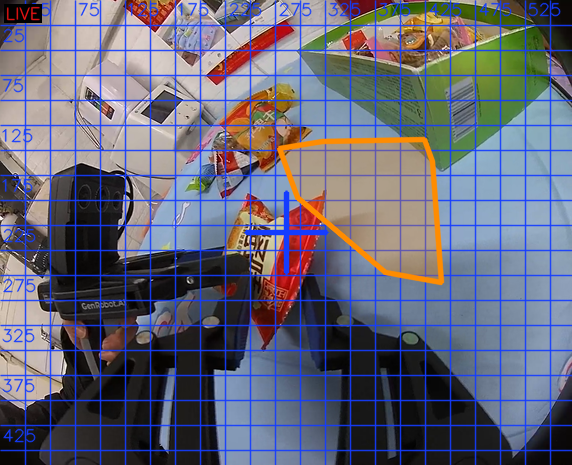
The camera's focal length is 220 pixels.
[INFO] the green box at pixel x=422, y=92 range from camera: 7.4 cm
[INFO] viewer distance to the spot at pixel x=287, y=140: 23.7 cm
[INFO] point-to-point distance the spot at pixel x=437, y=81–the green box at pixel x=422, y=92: 1.2 cm
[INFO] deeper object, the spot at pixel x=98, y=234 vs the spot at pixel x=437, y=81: the spot at pixel x=98, y=234
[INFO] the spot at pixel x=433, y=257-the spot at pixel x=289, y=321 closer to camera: the spot at pixel x=433, y=257
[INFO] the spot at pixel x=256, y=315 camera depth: 11.8 cm
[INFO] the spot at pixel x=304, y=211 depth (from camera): 11.2 cm
